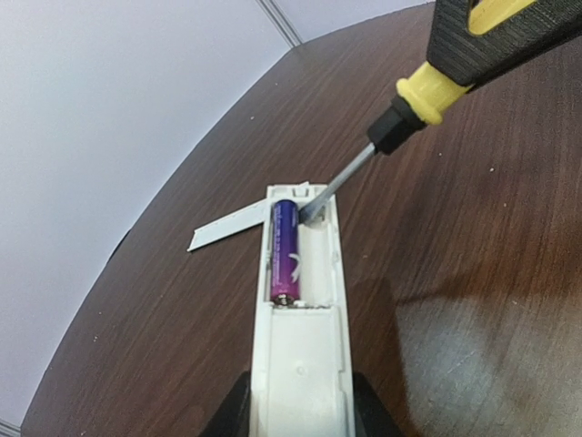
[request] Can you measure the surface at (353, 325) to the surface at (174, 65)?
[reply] 0.620 metres.
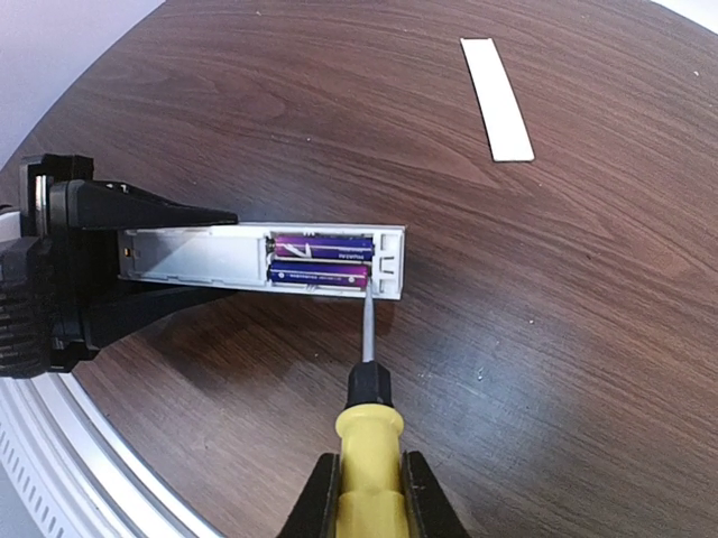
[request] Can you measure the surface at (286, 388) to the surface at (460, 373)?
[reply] 0.094 metres.
